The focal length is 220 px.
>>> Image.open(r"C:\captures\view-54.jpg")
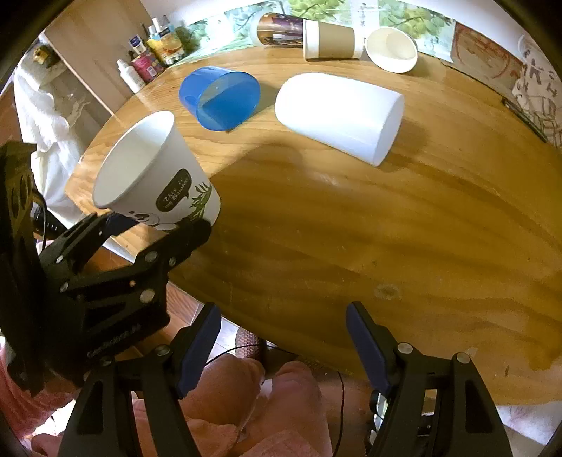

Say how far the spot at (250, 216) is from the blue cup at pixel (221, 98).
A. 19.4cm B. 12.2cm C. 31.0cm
B.
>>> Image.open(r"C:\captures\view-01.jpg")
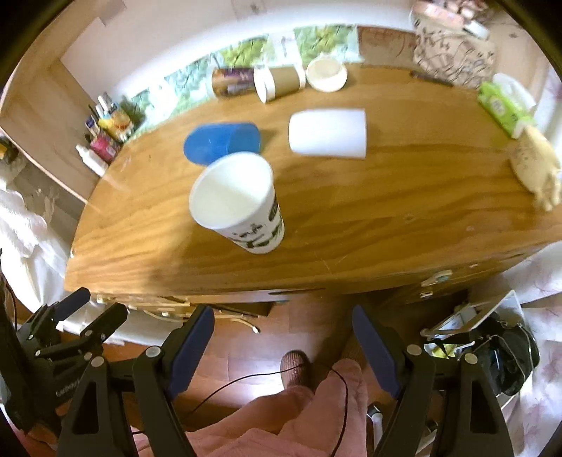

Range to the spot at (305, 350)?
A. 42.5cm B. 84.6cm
B.
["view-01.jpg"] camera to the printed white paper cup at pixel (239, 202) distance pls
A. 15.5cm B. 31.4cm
A.
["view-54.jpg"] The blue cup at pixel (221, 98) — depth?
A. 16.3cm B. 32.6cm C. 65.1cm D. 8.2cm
A.
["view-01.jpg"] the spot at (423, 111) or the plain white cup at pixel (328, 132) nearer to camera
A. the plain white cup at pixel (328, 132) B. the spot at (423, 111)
A.
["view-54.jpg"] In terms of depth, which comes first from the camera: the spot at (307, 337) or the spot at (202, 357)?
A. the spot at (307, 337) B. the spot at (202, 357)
B.
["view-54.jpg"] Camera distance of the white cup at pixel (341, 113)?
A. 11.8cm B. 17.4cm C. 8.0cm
A.
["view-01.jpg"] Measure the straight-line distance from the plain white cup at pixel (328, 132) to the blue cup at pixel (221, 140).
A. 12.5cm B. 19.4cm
A.
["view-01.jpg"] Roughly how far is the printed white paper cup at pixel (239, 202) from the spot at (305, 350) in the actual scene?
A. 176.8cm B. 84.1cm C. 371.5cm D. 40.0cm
B.
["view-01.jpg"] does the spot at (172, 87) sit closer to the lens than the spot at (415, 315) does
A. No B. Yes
B.
